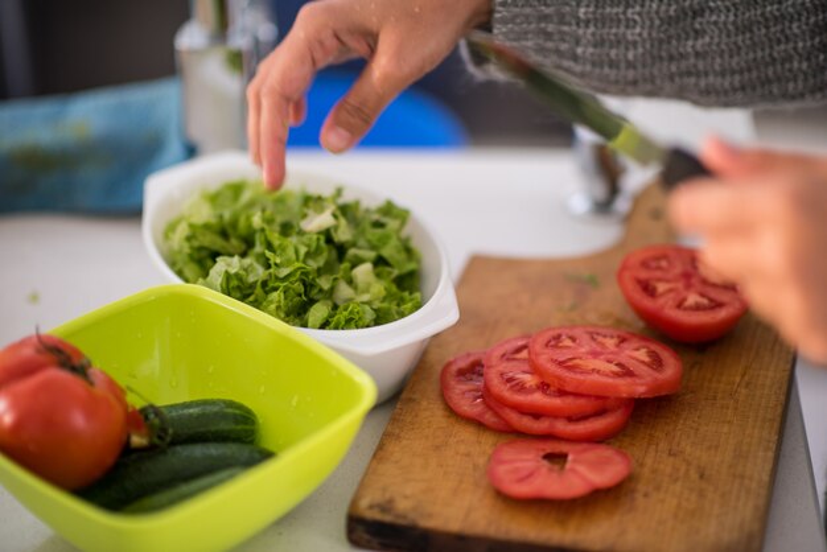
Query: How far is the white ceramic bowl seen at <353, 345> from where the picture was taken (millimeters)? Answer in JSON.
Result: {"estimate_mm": 837}
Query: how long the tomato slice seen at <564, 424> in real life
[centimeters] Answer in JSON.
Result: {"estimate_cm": 8.0}
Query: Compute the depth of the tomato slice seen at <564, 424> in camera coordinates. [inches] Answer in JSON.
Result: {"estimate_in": 32.9}
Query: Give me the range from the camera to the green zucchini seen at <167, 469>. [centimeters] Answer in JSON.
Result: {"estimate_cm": 75.8}
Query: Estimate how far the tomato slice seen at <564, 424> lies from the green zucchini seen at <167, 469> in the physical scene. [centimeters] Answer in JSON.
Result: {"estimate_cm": 22.5}
